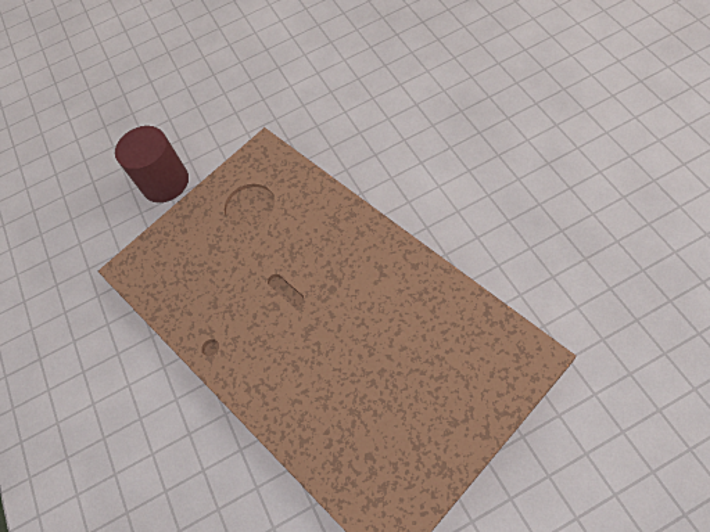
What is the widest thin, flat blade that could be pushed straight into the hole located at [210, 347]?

Roughly 0.9 cm.

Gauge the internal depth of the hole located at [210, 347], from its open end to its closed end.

Roughly 0.4 cm.

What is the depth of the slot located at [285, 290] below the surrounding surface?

Roughly 0.4 cm.

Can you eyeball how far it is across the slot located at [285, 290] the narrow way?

Roughly 0.8 cm.

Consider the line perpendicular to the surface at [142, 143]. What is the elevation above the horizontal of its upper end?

Roughly 90°.

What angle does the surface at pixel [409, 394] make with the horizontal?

Roughly 0°.

